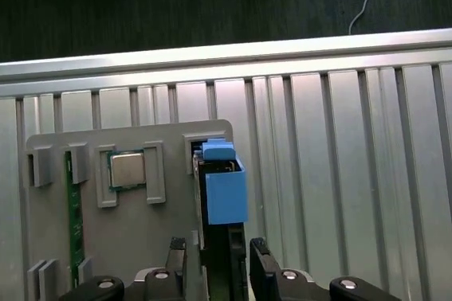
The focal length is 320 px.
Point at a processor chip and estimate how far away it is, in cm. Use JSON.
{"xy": [127, 170], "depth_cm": 29.8}
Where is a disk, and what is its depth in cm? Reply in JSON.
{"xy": [223, 193], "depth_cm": 16.0}
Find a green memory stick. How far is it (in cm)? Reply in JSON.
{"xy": [72, 206], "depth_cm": 28.4}
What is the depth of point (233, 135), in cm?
31.7
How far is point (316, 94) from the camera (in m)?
0.322
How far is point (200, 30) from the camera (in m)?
1.157
